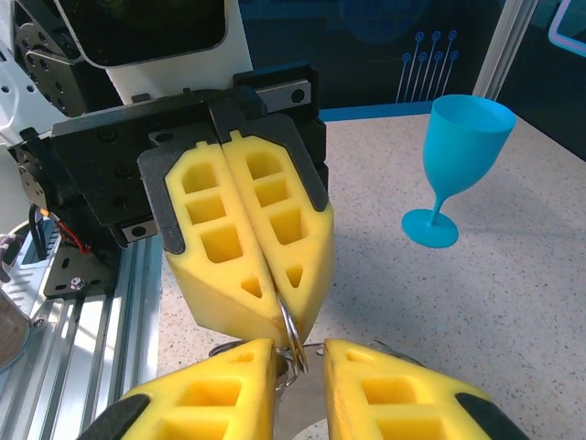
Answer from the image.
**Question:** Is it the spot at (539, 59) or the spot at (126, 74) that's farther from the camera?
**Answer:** The spot at (539, 59) is the more distant one.

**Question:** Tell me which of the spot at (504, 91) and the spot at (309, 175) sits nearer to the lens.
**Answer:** The spot at (309, 175) is in front.

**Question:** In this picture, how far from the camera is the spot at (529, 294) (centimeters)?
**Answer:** Somewhere near 40.2 cm.

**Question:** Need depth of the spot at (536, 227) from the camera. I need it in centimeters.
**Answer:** Roughly 48.7 cm from the viewpoint.

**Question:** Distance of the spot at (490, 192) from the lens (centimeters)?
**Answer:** Roughly 54.3 cm from the viewpoint.

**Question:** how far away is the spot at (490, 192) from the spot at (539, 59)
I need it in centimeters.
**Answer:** That's roughly 35.6 cm.

